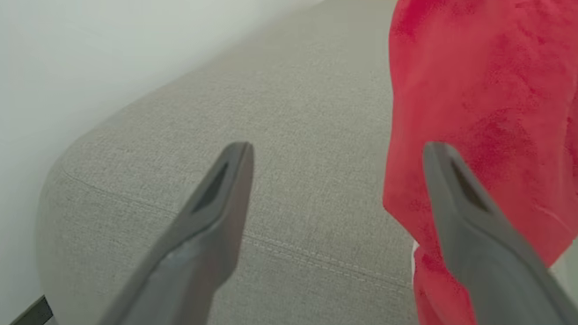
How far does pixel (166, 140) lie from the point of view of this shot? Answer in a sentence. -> Along the camera's viewing axis, pixel (166, 140) is 17.6 inches out.
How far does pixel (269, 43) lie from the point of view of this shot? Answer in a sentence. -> Along the camera's viewing axis, pixel (269, 43) is 26.6 inches out.
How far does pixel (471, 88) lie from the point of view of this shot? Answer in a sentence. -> Along the camera's viewing axis, pixel (471, 88) is 6.6 inches out.
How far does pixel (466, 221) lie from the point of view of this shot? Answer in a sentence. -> Along the camera's viewing axis, pixel (466, 221) is 3.5 inches out.
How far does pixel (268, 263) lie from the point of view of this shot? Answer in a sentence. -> Along the camera's viewing axis, pixel (268, 263) is 14.7 inches out.
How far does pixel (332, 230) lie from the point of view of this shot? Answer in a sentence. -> Along the camera's viewing axis, pixel (332, 230) is 14.6 inches out.
